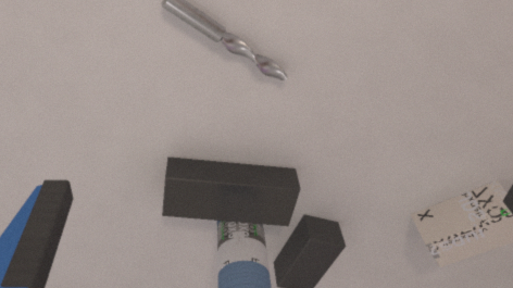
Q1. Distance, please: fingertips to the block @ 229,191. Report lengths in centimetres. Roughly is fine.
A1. roughly 25cm

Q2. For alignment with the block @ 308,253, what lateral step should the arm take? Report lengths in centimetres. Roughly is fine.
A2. 7cm right

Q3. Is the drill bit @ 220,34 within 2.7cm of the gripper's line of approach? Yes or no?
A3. no

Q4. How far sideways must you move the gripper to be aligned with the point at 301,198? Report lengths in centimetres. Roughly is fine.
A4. 7cm right

